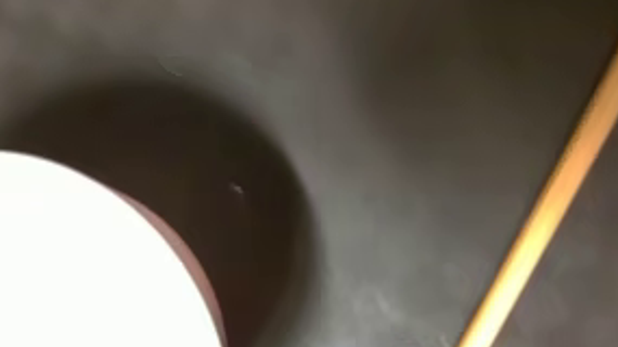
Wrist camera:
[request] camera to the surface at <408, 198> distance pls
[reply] 19.5 cm
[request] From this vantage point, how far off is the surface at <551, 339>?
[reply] 19.4 cm
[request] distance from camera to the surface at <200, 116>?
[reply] 20.0 cm
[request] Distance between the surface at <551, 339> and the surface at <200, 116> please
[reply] 10.9 cm
